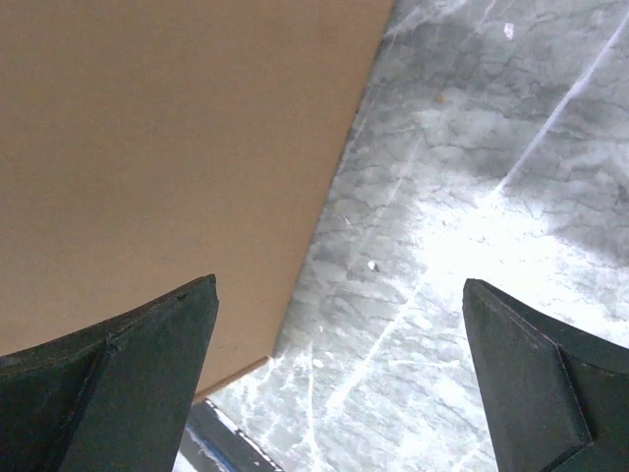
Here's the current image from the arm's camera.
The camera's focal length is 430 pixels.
<question>How far is the box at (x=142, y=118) from me, looking through this camera? Round it. Answer in a sentence.</question>
<answer>The depth of the box is 0.13 metres.</answer>
<question>Are you pointing at the box closely enough that the miss is under 0.044 metres?</question>
<answer>No.</answer>
